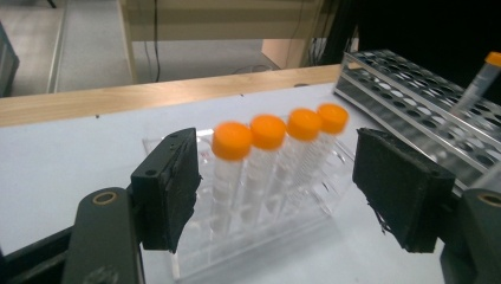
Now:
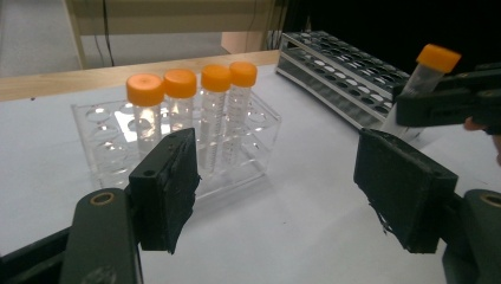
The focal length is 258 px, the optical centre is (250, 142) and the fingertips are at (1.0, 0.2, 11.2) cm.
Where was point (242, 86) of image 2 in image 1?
[329, 134]
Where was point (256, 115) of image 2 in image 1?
[331, 156]
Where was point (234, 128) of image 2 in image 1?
[310, 173]
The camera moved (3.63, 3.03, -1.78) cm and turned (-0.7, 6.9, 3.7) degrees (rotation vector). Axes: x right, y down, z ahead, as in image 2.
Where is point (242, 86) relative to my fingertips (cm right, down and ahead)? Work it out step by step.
Same point in image 1: (329, 134)
Lens distortion: small
With the camera's turn undone = (329, 134) rotated by (0.7, -6.9, -3.7) degrees = (295, 127)
Shift in x = 295 − 242 = 53 px
Pixels from centre = 295 − 250 = 45 px
Depth = (focal length × move right − pixels from centre × move ahead) / shift = (258 × 3.63 − 45 × (-1.78)) / 53 = (936.54 − (-80.1)) / 53 = 1016.64 / 53 = 19.2 cm
Right of the camera = (x − centre x) × depth / focal length = (242 − 250) × 19.2 / 258 = -0.6 cm
Down from the camera = (y − centre y) × depth / focal length = (86 − 142) × 19.2 / 258 = -4.2 cm
Offset = (right, down, depth) − fingertips = (-0.6, -4.2, 19.2) − (1.0, 0.2, 11.2) = (-1.6, -4.4, 8.0) cm
Between the fingers? no
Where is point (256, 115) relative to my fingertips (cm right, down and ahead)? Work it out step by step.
Same point in image 1: (331, 156)
Lens distortion: small
With the camera's turn undone = (331, 156) rotated by (0.7, -6.9, -3.7) degrees = (299, 148)
Shift in x = 299 − 256 = 43 px
Pixels from centre = 299 − 250 = 49 px
Depth = (focal length × move right − pixels from centre × move ahead) / shift = (258 × 3.63 − 49 × (-1.78)) / 43 = (936.54 − (-87.22)) / 43 = 1023.76 / 43 = 23.8 cm
Right of the camera = (x − centre x) × depth / focal length = (256 − 250) × 23.8 / 258 = 0.6 cm
Down from the camera = (y − centre y) × depth / focal length = (115 − 142) × 23.8 / 258 = -2.5 cm
Offset = (right, down, depth) − fingertips = (0.6, -2.5, 23.8) − (1.0, 0.2, 11.2) = (-0.4, -2.7, 12.6) cm
Between the fingers? no
